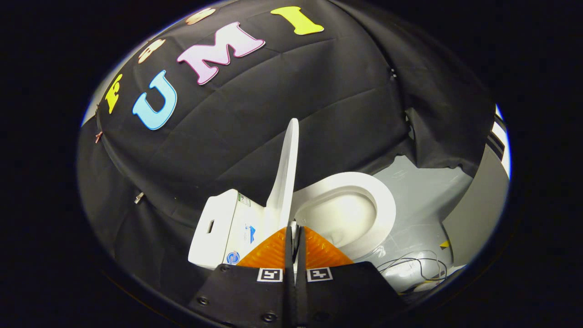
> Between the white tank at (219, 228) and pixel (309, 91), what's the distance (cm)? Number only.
71.9
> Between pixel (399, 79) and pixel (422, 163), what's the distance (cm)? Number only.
67.7
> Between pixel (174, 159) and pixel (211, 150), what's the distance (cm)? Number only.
26.1
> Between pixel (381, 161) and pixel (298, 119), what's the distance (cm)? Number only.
66.1
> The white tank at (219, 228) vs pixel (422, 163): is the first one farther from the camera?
no
